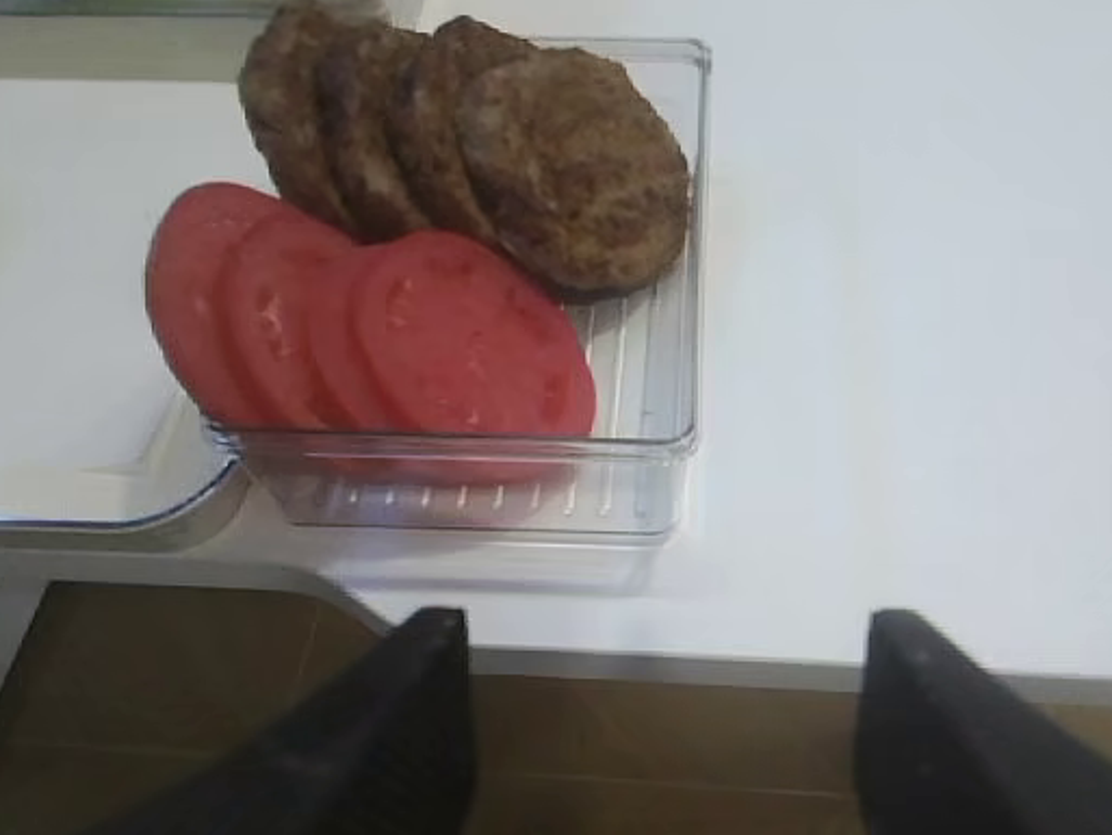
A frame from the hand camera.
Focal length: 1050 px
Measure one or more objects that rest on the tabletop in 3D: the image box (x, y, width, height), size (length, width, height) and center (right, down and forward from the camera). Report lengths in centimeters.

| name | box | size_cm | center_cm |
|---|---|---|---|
| clear plastic tray | [212, 39, 497, 501] | [18.7, 12.4, 4.7] | [-1.3, -4.9, 35.9] |

